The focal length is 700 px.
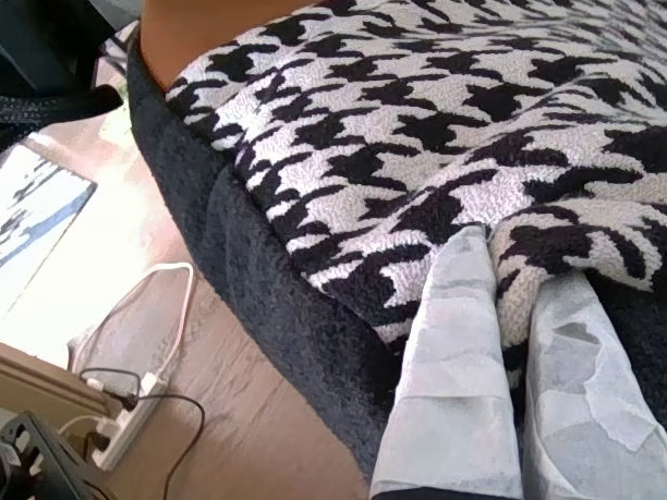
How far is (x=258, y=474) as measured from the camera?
1477 millimetres

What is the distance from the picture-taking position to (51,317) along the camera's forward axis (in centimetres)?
275.7

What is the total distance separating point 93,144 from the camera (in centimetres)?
345.3

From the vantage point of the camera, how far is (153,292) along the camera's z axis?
2.284 metres

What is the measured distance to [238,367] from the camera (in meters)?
1.732

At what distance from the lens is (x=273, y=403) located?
1.563 m

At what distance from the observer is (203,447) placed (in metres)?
1.671

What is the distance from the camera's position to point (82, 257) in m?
2.836

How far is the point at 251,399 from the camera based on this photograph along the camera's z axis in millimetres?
1633
